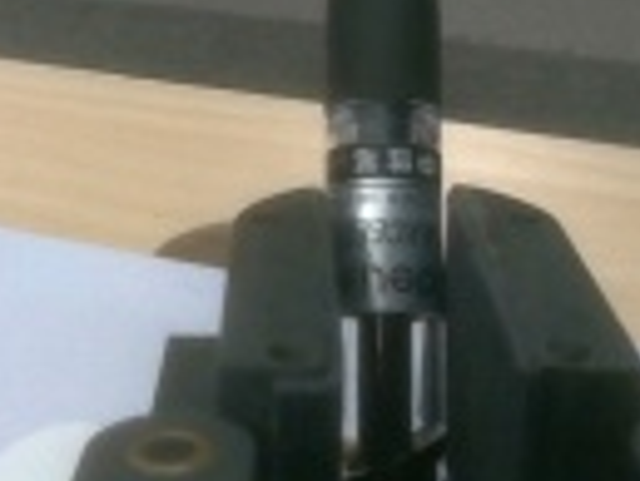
[INFO] nearer to lens (the point at (76, 81) / the point at (414, 369)): The point at (414, 369)
[INFO] the point at (161, 37) camera depth: 62 inches
[INFO] the point at (71, 295) depth estimate: 10 inches
[INFO] the point at (463, 414) depth: 3 inches
[INFO] more distant of the point at (285, 404) / the point at (96, 250): The point at (96, 250)
